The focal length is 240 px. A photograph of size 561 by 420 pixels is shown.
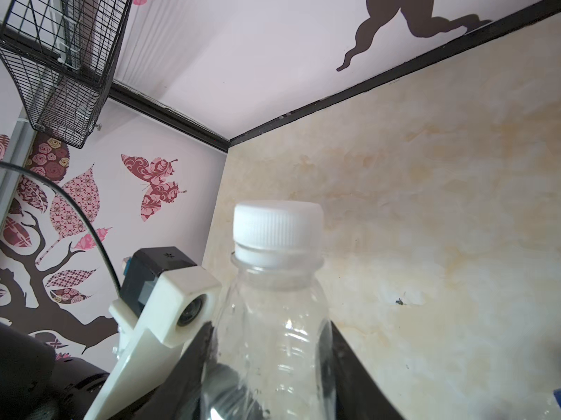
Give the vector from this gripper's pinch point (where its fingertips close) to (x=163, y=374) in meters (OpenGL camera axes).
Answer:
(-0.067, -0.051, -0.052)

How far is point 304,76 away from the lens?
44.9 centimetres

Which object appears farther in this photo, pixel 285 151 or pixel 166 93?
pixel 166 93

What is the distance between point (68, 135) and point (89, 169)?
3.25 inches

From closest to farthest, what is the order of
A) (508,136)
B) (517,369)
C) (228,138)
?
(517,369)
(508,136)
(228,138)

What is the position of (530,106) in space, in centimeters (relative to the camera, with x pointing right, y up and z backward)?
(24.2, 9.4, -24.1)

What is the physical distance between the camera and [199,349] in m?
0.08

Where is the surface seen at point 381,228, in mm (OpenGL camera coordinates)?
(131, -22, -319)

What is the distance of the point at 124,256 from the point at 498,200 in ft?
2.40

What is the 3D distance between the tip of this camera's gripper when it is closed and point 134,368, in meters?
0.08

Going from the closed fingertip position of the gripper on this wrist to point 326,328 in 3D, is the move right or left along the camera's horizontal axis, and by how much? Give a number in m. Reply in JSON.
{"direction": "right", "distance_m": 0.021}

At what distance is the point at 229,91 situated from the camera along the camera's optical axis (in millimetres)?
531

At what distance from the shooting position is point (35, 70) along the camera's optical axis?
1.502ft

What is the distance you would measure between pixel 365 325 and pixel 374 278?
0.06 m

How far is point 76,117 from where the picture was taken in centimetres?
50.3

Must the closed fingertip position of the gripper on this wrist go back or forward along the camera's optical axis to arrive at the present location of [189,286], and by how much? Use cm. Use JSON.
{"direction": "forward", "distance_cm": 2.5}

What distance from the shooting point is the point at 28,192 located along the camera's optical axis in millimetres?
479

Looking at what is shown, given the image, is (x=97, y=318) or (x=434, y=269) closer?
(x=434, y=269)

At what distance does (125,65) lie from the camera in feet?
1.65

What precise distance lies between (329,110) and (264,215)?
1.369ft

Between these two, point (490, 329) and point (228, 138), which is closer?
point (490, 329)

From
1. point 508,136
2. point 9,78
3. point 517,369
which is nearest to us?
point 517,369

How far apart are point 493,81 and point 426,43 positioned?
0.12 meters

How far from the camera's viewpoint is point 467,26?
30.6 cm

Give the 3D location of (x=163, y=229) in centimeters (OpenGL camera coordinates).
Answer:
(-34.0, -5.2, -66.7)

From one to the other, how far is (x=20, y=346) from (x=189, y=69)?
50.4 cm

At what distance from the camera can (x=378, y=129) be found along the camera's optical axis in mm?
357
